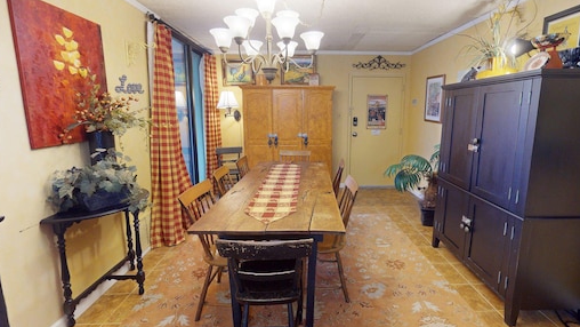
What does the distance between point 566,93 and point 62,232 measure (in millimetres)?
3166

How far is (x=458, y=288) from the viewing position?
220 centimetres

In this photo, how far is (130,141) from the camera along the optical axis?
2642 mm

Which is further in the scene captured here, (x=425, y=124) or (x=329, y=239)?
(x=425, y=124)

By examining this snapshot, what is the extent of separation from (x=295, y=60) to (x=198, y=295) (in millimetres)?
3751

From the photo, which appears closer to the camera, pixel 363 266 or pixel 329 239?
pixel 329 239

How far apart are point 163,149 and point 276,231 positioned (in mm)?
1914

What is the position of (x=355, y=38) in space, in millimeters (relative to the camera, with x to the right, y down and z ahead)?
(933, -1749, 3750)

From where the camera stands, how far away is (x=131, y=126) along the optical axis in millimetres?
2123

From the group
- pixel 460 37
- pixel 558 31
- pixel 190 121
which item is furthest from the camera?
pixel 190 121

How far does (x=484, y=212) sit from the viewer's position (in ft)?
6.65

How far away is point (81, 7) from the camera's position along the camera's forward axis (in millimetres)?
2056

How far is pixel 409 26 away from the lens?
3157 millimetres

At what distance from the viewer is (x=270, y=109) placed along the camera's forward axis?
434cm

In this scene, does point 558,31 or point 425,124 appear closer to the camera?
point 558,31

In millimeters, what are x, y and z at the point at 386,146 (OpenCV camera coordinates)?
(1785, -309, 4953)

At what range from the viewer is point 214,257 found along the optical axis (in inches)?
79.2

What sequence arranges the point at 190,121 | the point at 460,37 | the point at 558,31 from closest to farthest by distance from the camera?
the point at 558,31
the point at 460,37
the point at 190,121

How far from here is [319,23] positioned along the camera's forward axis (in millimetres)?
3143

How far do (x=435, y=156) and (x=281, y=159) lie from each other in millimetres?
2171

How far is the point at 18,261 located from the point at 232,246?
50.5 inches

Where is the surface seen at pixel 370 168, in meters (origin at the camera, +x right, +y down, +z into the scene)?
(1.51, 0.09, 5.04)

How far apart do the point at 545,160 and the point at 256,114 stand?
355cm
